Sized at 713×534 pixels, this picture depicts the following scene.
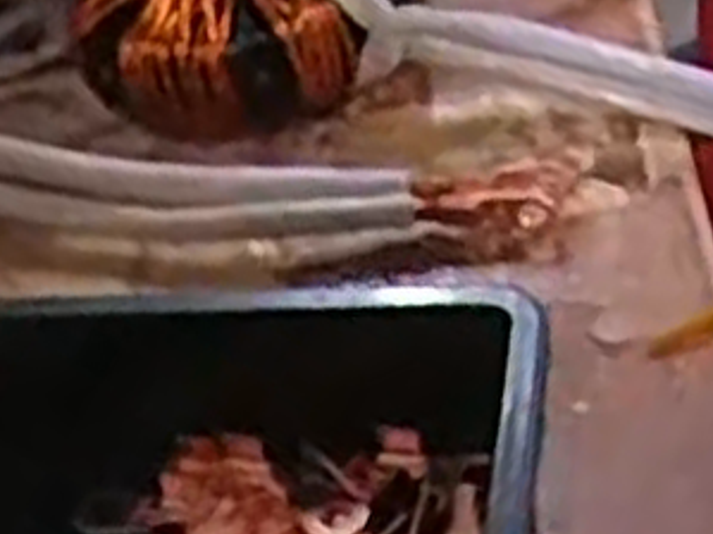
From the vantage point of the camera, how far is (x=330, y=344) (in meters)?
0.481

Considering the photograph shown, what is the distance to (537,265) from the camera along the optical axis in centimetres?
56.8

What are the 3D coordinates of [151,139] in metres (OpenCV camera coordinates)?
(-0.083, -0.052, 0.667)

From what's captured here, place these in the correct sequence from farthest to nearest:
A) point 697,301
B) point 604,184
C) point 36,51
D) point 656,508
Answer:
1. point 36,51
2. point 604,184
3. point 697,301
4. point 656,508

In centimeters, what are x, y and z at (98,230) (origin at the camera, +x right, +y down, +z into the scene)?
(-9.6, -1.4, 61.1)

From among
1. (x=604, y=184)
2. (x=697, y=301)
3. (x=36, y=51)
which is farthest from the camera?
(x=36, y=51)

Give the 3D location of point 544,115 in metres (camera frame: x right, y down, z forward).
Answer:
(0.075, -0.060, 0.640)

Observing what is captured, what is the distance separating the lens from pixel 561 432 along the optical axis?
499 millimetres

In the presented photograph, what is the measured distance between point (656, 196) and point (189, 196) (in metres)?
0.171

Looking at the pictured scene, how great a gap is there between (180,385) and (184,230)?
0.113 metres

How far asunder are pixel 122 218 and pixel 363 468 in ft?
0.545

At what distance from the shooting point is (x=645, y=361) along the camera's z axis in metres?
0.520

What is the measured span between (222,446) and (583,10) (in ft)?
1.041

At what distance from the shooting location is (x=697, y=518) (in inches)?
18.53

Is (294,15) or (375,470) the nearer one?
(375,470)

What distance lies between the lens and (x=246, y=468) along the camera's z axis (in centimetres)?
50.1

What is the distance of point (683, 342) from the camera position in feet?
1.703

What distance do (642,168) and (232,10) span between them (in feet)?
0.550

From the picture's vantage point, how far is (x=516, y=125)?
62.7 centimetres

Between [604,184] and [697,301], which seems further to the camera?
[604,184]

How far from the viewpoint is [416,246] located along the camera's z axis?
585 mm

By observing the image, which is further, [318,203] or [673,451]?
[318,203]

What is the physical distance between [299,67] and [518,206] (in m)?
0.107
